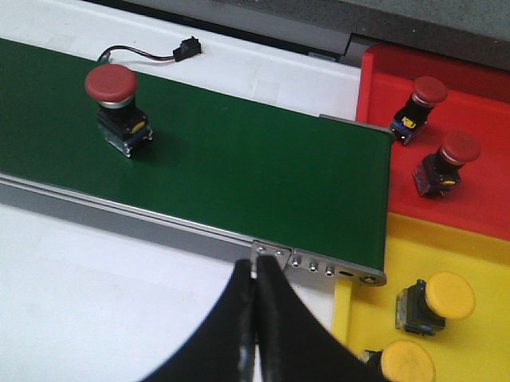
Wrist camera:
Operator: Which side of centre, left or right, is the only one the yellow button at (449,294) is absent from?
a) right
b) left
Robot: b) left
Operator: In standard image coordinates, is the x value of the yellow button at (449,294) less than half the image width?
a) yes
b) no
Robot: b) no
